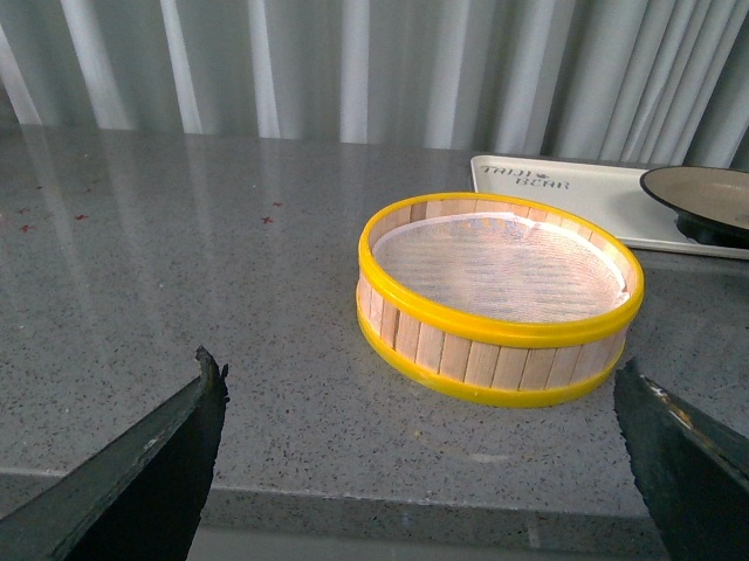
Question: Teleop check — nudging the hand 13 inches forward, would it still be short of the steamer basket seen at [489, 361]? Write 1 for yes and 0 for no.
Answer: 0

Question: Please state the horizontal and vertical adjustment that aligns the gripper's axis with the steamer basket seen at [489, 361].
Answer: right 6.4 centimeters and down 11.7 centimeters

